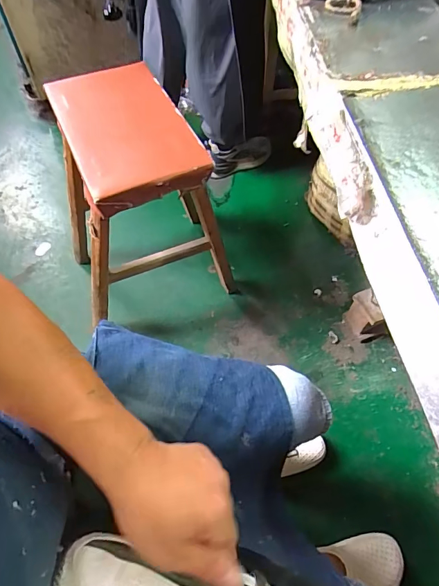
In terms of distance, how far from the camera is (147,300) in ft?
3.719

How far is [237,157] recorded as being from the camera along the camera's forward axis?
1.433 metres

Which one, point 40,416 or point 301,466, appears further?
point 301,466

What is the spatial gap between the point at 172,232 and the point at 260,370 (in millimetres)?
849

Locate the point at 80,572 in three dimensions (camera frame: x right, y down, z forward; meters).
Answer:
(-0.115, 0.232, 0.325)

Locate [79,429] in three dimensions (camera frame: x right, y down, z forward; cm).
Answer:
(-10.5, 10.3, 29.7)

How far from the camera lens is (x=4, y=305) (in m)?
0.316

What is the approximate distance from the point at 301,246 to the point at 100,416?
1086 millimetres

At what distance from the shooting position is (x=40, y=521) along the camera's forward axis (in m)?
0.309

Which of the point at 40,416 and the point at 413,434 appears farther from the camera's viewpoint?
the point at 413,434

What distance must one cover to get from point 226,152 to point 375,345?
839 millimetres

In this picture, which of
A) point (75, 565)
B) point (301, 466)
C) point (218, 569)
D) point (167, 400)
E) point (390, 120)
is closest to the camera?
point (218, 569)

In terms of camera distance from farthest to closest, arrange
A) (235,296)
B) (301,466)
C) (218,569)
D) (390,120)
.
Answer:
1. (235,296)
2. (301,466)
3. (390,120)
4. (218,569)

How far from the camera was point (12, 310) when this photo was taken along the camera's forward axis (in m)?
0.318

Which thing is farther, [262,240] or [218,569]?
[262,240]

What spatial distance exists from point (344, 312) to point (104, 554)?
935 mm

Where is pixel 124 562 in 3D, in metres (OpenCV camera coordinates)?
(-0.079, 0.225, 0.326)

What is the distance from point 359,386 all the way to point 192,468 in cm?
81.7

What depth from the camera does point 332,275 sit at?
1213 millimetres

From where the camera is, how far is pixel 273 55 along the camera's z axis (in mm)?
1491

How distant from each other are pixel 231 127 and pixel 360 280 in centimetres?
62.9

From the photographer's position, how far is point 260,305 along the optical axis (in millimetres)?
1136

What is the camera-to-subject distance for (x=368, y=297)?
40.35 inches
